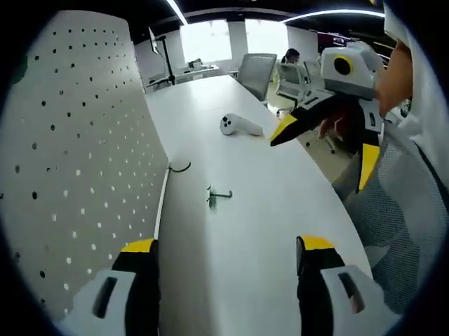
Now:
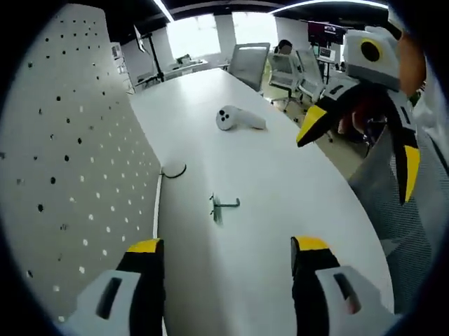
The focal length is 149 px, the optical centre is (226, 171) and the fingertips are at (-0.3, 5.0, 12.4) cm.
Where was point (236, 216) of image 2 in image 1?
[229, 206]
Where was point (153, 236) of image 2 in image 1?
[154, 230]
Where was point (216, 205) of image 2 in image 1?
[212, 195]
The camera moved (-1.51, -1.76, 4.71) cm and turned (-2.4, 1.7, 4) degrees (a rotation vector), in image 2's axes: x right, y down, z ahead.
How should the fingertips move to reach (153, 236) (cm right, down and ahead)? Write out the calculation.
Same point in image 1: (154, 230)
Lens distortion: too large to triangulate
Depth ≈ 19.5 cm
Right of the camera ≈ -11.4 cm
Down from the camera ≈ 10.3 cm
Offset = (right, down, depth) - fingertips = (-11.4, 10.3, 19.5) - (-0.3, 5.0, 12.4) = (-11.1, 5.3, 7.1) cm
Between the fingers? no
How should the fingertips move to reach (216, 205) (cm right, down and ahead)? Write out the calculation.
Same point in image 1: (212, 195)
Lens distortion: small
Corrected for the turn = (212, 195) rotated by (2.4, -1.7, -4) degrees = (209, 190)
Disparity in y = 190 - 205 = -15 px
Pixels from centre = 190 - 171 = 19 px
Depth = (focal length × move down - pixels from centre × move ahead) / disparity = (149 × (-1.76) - 19 × 4.71) / (-15) = (-262.24 - 89.49) / (-15) = -351.73 / (-15) = 23.4 cm
Right of the camera ≈ -1.6 cm
Down from the camera ≈ 5.6 cm
Offset = (right, down, depth) - fingertips = (-1.6, 5.6, 23.4) - (-0.3, 5.0, 12.4) = (-1.3, 0.6, 11.0) cm
Between the fingers? no
